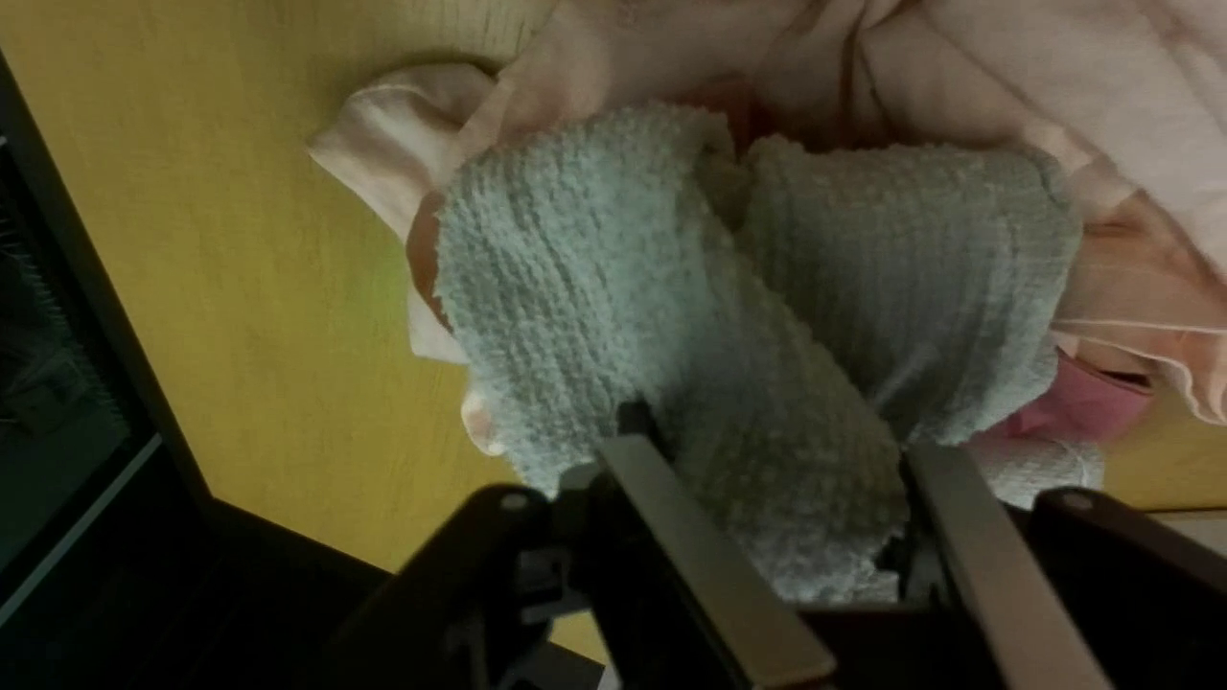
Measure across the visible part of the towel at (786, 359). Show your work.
Real span ≈ 14.5 cm
Edge pixels: (448, 317), (1041, 392)
Span in pixels = √((1041 − 448)² + (392 − 317)²) = 598 px
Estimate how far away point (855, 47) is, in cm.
15.6
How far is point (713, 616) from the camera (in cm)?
8.2
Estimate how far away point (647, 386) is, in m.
0.16
